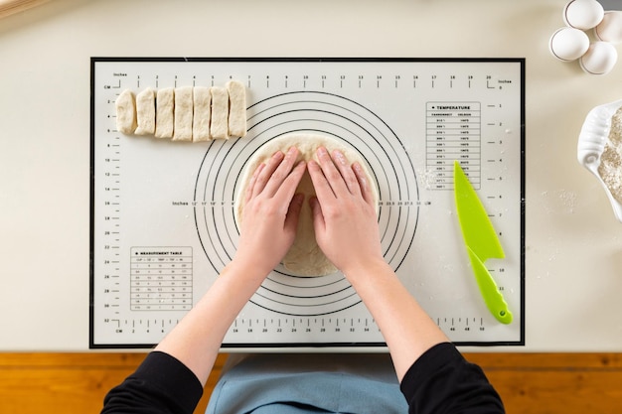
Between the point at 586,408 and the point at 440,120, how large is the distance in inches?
26.7

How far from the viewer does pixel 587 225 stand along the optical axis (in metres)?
0.76

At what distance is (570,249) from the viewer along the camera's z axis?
76cm

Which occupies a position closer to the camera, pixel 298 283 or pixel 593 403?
pixel 298 283

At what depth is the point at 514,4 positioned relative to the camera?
754 mm

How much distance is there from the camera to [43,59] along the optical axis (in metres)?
0.75

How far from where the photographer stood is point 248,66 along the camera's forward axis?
0.75 meters

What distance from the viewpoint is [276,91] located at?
75 cm

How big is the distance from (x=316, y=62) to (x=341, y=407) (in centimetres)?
51

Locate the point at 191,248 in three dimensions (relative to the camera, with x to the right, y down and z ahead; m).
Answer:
(-0.19, 0.07, 0.76)

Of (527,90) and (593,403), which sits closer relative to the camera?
(527,90)

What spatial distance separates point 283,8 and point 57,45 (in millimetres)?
357

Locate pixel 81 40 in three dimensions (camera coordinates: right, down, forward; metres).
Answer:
(-0.36, -0.26, 0.75)

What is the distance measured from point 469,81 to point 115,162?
56 centimetres

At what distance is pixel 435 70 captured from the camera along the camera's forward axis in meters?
0.75

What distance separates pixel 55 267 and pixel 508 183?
0.72m

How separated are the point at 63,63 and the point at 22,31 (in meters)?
0.08

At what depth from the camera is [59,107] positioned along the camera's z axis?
75cm

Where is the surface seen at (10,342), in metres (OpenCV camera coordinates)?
(-0.47, 0.21, 0.76)

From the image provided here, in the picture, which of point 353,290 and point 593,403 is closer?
point 353,290

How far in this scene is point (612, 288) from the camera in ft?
2.52
